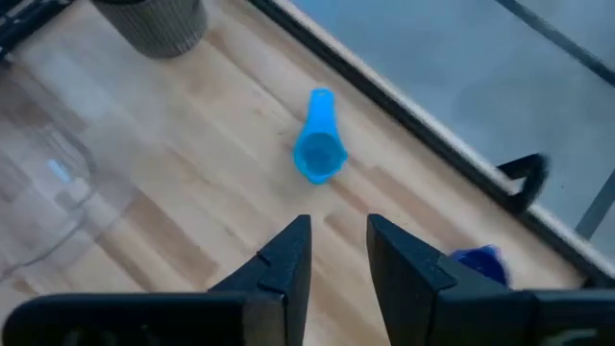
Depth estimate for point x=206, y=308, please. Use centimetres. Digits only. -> 3.4
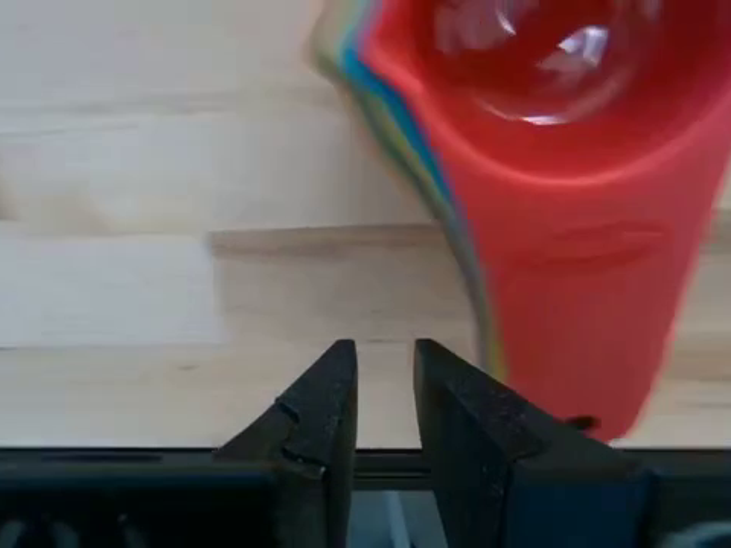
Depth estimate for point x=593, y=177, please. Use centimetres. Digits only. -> 8.9
